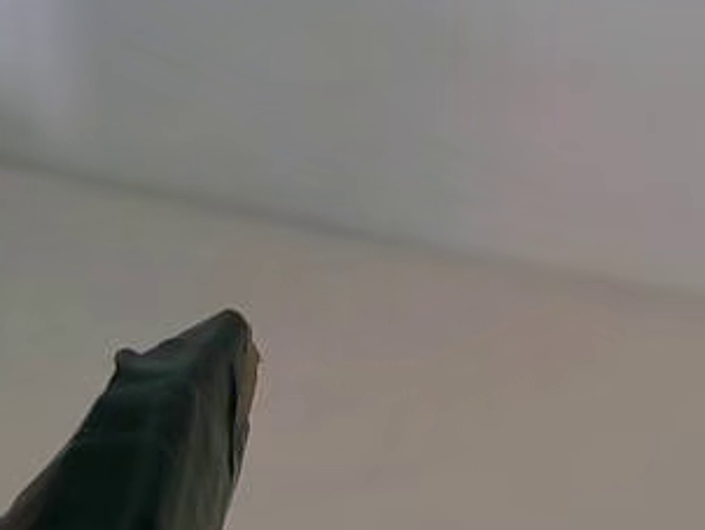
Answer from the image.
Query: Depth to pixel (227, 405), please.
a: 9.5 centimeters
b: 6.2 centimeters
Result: a
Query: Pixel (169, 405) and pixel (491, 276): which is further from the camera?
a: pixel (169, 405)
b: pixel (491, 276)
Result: b
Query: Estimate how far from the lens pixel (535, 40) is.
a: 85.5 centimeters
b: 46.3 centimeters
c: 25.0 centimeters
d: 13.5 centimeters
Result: a
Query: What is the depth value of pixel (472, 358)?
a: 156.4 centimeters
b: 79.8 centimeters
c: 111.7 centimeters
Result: b
